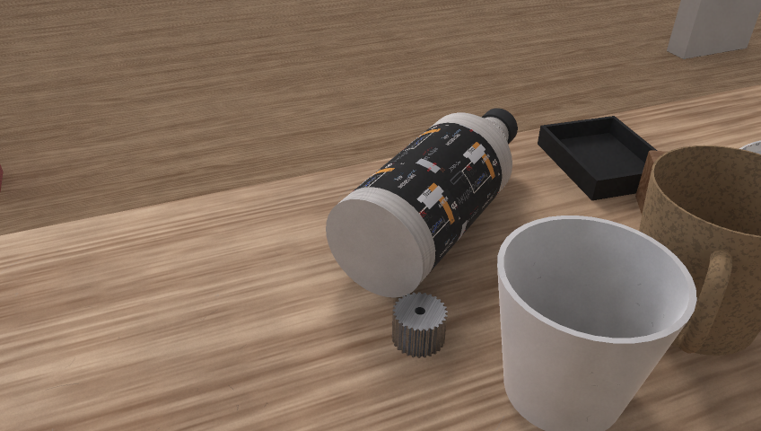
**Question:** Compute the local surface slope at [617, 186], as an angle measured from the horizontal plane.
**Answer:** 90 deg.

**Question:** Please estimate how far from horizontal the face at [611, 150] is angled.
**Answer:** 0 deg.

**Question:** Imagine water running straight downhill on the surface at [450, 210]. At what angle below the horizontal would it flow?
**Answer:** 62 deg.

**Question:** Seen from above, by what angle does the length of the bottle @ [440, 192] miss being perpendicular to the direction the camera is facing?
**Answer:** 58 deg.

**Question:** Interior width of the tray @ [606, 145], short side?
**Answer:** 6.5 centimeters.

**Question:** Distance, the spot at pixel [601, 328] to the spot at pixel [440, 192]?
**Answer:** 11.8 centimeters.

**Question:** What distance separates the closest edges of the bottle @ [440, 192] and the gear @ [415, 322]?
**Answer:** 0.5 centimeters.

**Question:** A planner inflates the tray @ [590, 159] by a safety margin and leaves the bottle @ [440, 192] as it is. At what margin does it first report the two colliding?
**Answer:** 4.1 centimeters.

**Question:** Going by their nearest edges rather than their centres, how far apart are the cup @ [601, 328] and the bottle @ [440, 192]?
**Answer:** 5.4 centimeters.

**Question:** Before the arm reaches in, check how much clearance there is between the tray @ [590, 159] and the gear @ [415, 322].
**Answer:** 18.2 centimeters.

